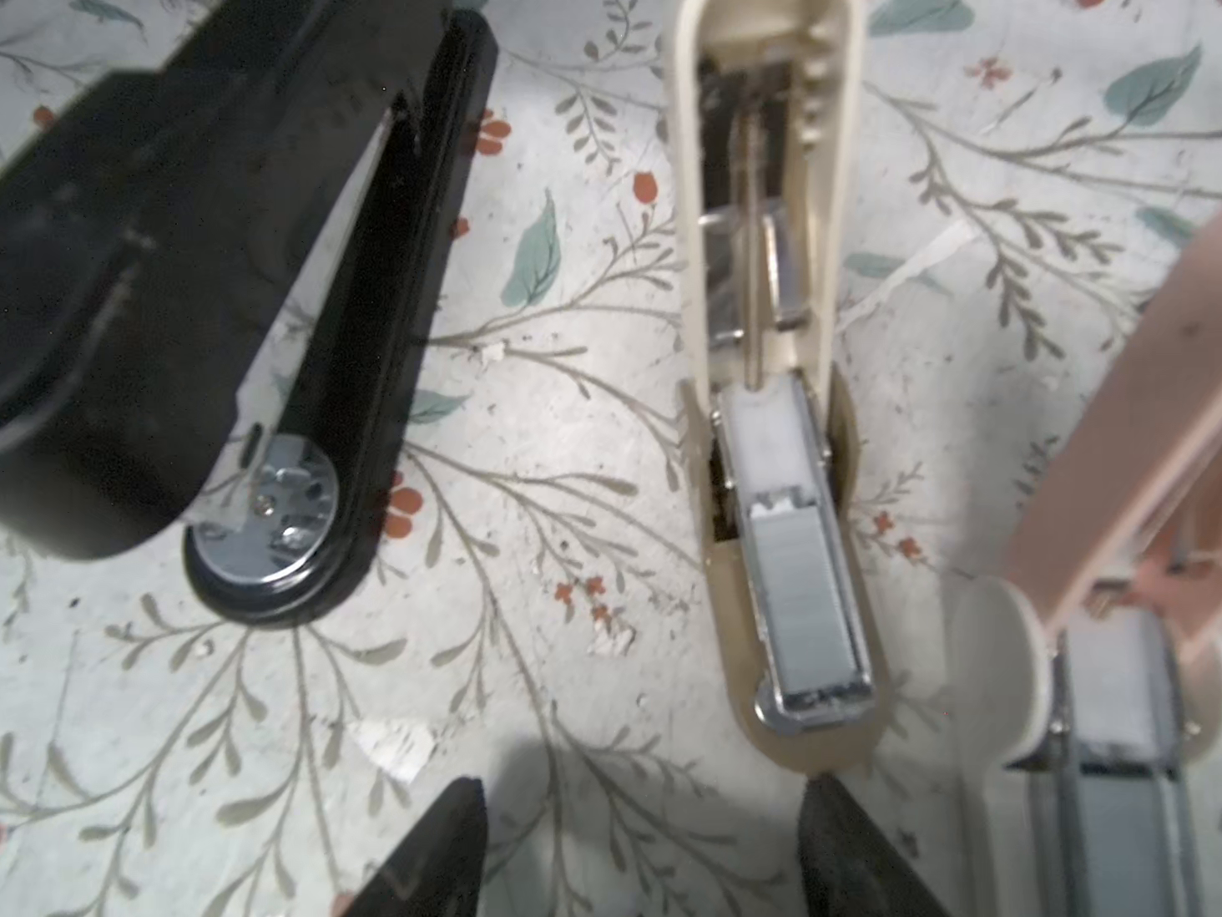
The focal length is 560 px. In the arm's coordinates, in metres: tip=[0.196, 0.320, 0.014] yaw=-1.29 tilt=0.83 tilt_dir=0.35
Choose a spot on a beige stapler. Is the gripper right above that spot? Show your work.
Beige stapler: at (793, 519)
Going straight down, the gripper lands at: (640, 804)
Gap right in the image ≈ 0.028 m
Gap up in the image ≈ 0.042 m
Image right, in the arm's axes = (cos(yaw), sin(yaw)) = (cos(-1.29), sin(-1.29)) = (0.277, -0.961)
Image up, in the arm's axes = (-sin(yaw), cos(yaw)) = (0.961, 0.277)
Move = gap right × image right + gap up × image up = 0.028 × (0.277, -0.961) + 0.042 × (0.961, 0.277) = (0.048, -0.015) m
Goal = tip + move = (0.196, 0.320) + (0.048, -0.015) = (0.244, 0.305) m
Length of the move = √(0.048² + (-0.015)²) = 0.050 m
Lined up (within 0.02 m)? 0.050 ≥ 0.02, so no
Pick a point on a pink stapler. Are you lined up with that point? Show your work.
Pink stapler: at (1173, 519)
Going straight down, the gripper lands at: (640, 804)
Gap right in the image ≈ 0.074 m
Gap up in the image ≈ 0.035 m
Image right, in the arm's axes = (cos(yaw), sin(yaw)) = (cos(-1.29), sin(-1.29)) = (0.277, -0.961)
Image up, in the arm's axes = (-sin(yaw), cos(yaw)) = (0.961, 0.277)
Move = gap right × image right + gap up × image up = 0.074 × (0.277, -0.961) + 0.035 × (0.961, 0.277) = (0.054, -0.061) m
Goal = tip + move = (0.196, 0.320) + (0.054, -0.061) = (0.250, 0.259) m
Length of the move = √(0.054² + (-0.061)²) = 0.081 m
Lined up (within 0.02 m)? 0.081 ≥ 0.02, so no
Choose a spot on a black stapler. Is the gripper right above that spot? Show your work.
Black stapler: at (159, 286)
Going straight down, the gripper lands at: (640, 804)
Gap right in the image ≈ -0.054 m
Gap up in the image ≈ 0.060 m
Image right, in the arm's axes = (cos(yaw), sin(yaw)) = (cos(-1.29), sin(-1.29)) = (0.277, -0.961)
Image up, in the arm's axes = (-sin(yaw), cos(yaw)) = (0.961, 0.277)
Move = gap right × image right + gap up × image up = -0.054 × (0.277, -0.961) + 0.060 × (0.961, 0.277) = (0.043, 0.069) m
Goal = tip + move = (0.196, 0.320) + (0.043, 0.069) = (0.239, 0.389) m
Length of the move = √(0.043² + 0.069²) = 0.081 m
Lined up (within 0.02 m)? 0.081 ≥ 0.02, so no
